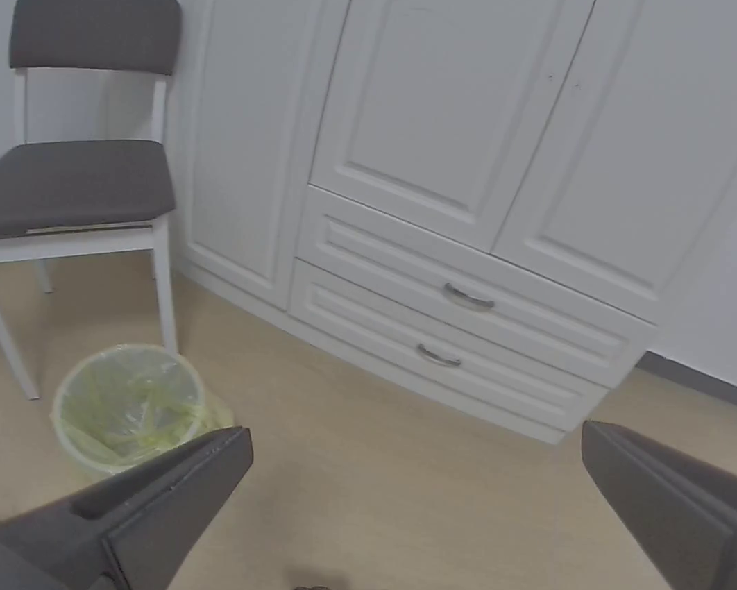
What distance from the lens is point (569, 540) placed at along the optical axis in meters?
0.661

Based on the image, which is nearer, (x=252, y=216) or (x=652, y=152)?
(x=652, y=152)

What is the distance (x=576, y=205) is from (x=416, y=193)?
0.972 ft

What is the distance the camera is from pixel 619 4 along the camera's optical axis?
362 millimetres

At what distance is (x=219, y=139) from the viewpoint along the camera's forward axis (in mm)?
764

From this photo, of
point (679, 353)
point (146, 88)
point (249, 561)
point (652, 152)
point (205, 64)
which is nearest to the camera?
point (652, 152)

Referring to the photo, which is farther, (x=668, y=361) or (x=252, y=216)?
(x=668, y=361)

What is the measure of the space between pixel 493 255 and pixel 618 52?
0.423 metres

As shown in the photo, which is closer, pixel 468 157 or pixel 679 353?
pixel 468 157

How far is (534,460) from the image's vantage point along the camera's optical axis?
0.833 metres

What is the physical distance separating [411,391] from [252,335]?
1.475ft

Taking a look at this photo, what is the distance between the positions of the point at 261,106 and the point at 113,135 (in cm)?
59.5

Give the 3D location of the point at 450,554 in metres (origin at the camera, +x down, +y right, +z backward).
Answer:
(0.513, 0.147, -0.620)

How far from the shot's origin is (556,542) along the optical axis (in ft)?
2.151

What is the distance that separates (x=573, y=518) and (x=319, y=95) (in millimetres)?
1087

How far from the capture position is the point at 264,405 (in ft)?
2.670

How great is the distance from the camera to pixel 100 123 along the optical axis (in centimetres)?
90.0

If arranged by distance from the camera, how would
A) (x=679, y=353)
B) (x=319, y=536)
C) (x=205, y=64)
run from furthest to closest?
1. (x=679, y=353)
2. (x=205, y=64)
3. (x=319, y=536)

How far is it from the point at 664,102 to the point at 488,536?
883 mm

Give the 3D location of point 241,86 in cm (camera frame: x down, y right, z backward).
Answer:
(-43.6, -28.4, -67.8)

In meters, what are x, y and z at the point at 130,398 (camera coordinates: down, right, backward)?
(0.188, -0.420, -0.575)

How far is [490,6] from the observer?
1.451ft

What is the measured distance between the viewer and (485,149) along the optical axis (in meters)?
0.569
